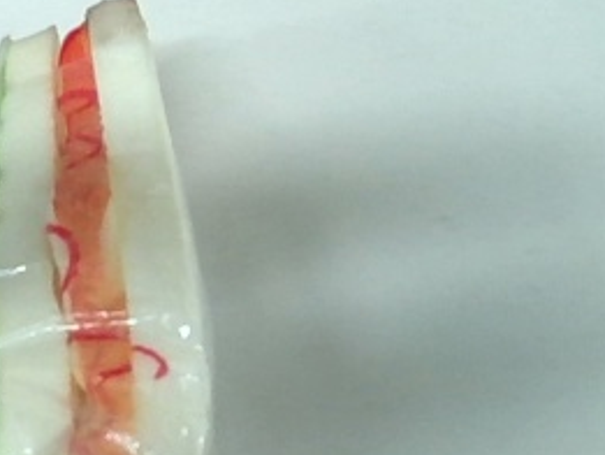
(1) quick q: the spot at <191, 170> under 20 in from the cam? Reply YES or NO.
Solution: YES.
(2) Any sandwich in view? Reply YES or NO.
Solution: YES.
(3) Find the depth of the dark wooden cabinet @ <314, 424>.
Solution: This photo doesn't show any dark wooden cabinet.
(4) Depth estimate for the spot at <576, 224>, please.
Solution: Depth: 11.2 in.
